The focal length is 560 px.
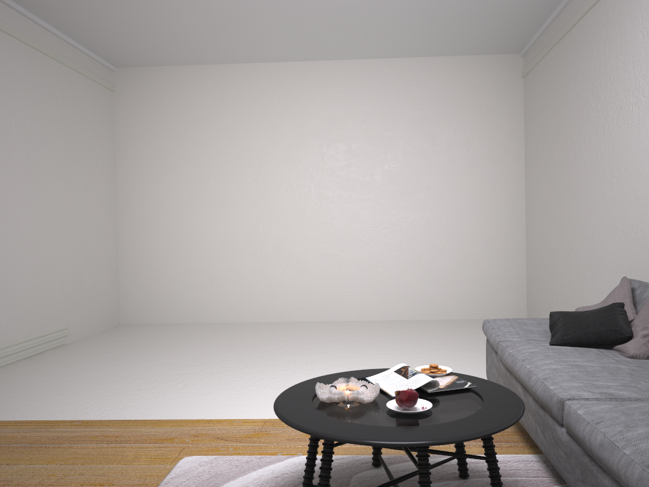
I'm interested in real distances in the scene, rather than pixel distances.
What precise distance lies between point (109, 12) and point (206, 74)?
1744mm

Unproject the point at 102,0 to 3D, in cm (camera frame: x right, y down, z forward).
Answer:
(-218, -218, 502)

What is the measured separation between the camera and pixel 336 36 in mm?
6067

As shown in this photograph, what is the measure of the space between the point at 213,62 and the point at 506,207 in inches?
157

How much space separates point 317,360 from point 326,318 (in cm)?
215

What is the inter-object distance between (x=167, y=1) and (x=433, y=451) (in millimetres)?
4623

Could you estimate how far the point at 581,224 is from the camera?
502 centimetres

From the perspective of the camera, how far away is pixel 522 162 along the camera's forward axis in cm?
682

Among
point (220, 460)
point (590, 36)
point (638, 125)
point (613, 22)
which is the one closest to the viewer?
point (220, 460)

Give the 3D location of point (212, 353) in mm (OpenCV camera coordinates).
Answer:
(-1244, 1013, 5203)

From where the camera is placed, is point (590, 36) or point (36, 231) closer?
point (590, 36)

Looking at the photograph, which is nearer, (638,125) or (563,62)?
(638,125)

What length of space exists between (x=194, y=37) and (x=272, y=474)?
4.94 meters

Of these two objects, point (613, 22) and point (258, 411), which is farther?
point (613, 22)

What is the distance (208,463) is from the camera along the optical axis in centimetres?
263

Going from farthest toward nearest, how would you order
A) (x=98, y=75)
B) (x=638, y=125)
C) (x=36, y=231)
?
(x=98, y=75) → (x=36, y=231) → (x=638, y=125)

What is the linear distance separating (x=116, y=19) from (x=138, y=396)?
3.69 metres

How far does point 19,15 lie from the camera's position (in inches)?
203

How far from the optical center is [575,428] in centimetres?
197

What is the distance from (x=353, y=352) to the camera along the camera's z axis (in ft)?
16.8

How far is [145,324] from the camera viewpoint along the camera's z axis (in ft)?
22.9

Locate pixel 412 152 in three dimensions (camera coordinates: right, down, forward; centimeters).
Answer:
(81, -112, 688)

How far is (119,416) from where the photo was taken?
343 cm
